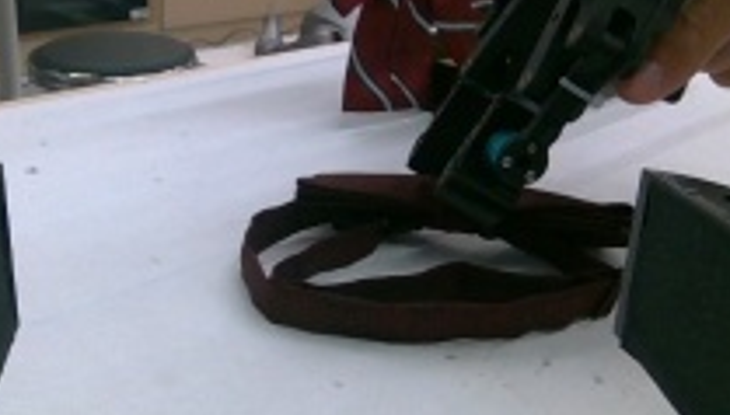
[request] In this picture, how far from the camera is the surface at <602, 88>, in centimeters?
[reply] Around 25.3cm.
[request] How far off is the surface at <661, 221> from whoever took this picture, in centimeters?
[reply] 9.7cm.
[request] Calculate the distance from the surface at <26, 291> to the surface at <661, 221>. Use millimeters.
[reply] Looks like 201mm.
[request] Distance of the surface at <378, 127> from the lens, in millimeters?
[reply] 414mm, roughly.
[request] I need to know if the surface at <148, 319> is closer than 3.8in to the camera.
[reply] No.
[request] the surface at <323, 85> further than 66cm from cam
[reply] No.
